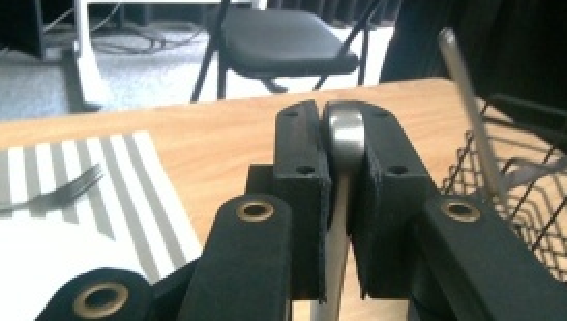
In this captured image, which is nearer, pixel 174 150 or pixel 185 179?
pixel 185 179

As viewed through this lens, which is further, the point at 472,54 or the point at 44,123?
the point at 472,54

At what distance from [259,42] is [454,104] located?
620mm

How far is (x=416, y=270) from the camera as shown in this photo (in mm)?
80

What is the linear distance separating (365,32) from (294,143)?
3.918ft

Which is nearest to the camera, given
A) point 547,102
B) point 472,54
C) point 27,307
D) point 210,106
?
point 27,307

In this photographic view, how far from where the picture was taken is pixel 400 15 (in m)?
1.56

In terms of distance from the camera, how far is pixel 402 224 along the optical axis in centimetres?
8.0

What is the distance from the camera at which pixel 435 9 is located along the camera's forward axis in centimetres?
147.5

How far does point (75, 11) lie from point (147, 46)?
0.41 meters

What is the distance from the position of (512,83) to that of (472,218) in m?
1.65

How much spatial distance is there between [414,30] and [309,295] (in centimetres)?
160.5

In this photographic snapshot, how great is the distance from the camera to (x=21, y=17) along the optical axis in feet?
4.92

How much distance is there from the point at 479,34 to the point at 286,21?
729 millimetres

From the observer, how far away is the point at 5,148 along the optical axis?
0.43 metres

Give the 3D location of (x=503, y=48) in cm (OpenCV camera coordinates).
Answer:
(76.4, -38.7, 151.3)

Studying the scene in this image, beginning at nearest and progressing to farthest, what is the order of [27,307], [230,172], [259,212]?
[259,212] → [27,307] → [230,172]

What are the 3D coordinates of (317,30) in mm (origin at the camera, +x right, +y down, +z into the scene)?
(101, -383, 1293)

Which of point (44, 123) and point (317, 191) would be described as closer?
point (317, 191)

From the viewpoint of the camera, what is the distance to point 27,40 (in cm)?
154.3

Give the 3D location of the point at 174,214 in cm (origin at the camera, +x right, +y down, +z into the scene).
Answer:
(-9.4, 4.6, 39.7)

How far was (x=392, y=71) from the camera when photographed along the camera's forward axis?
5.460 feet

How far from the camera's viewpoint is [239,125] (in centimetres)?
52.8
